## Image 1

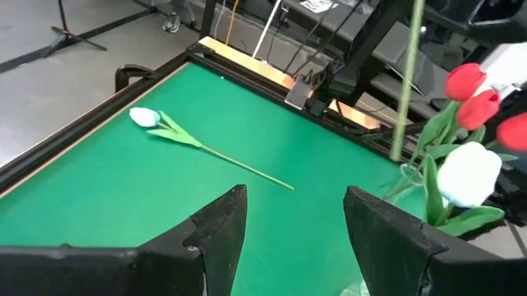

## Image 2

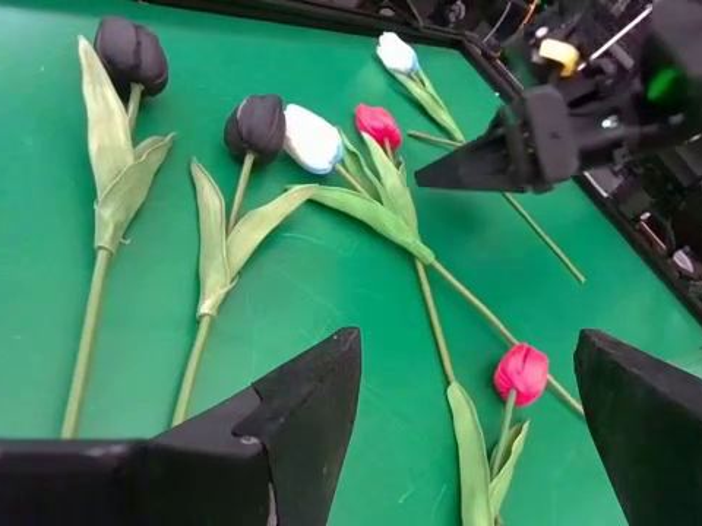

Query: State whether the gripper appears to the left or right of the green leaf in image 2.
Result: Right
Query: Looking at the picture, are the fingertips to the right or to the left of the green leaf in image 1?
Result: Left
